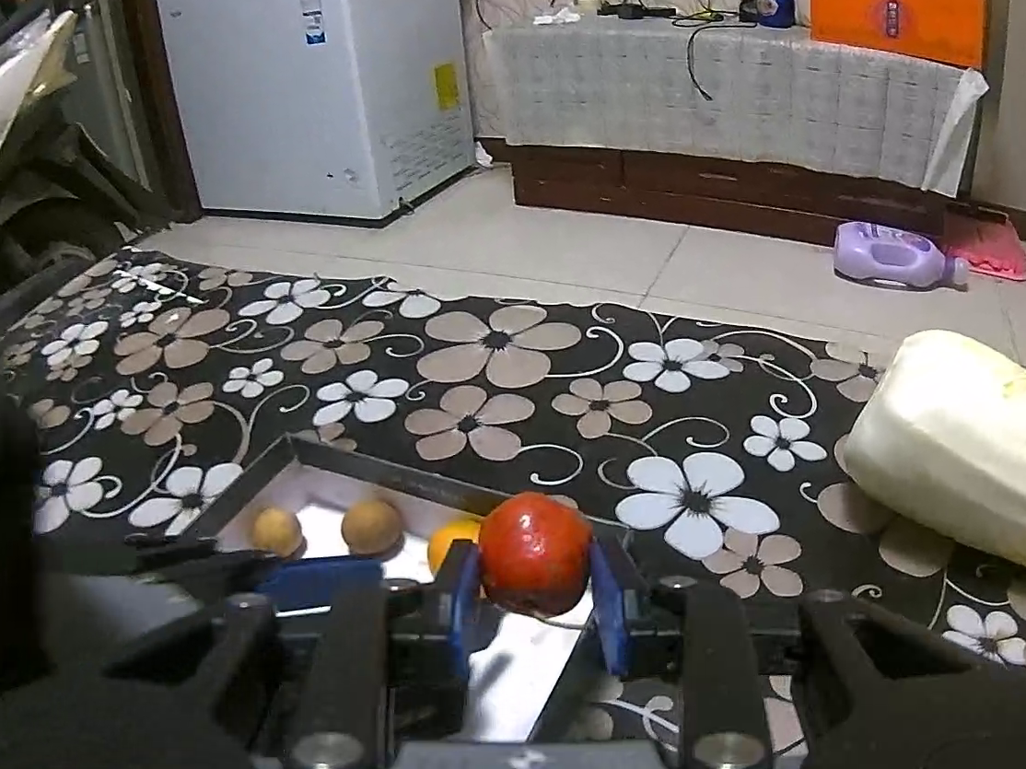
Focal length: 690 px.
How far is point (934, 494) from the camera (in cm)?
25.1
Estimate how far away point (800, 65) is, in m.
1.327
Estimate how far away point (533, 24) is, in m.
1.638
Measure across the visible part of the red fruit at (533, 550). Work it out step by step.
Real size ≈ 2.6 cm
Opposite edges: (529, 616), (538, 493)
Size in pixels = sqrt((538 - 529)^2 + (616 - 493)^2) = 123 px
